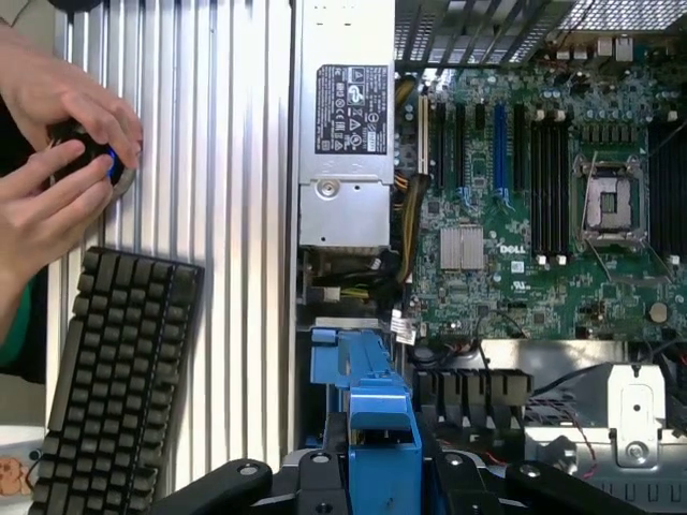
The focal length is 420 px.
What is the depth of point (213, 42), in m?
0.462
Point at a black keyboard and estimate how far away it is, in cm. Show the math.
Position in the image: (130, 333)
Edges: (58, 378), (172, 403)
Size in pixels = √((172 - 58)² + (403 - 378)²) = 117 px
Physical size ≈ 11.9 cm
Depth = focal length × physical size / size in pixels = 420 × 11.9 / 117 = 42.7 cm
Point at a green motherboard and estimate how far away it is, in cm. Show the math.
Position in the image: (519, 244)
Edges: (548, 67), (548, 339)
Size in pixels = 339 - 67 = 272 px
Physical size ≈ 28.1 cm
Depth = focal length × physical size / size in pixels = 420 × 28.1 / 272 = 43.4 cm
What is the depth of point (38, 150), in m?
0.424
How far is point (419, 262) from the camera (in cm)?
43.1
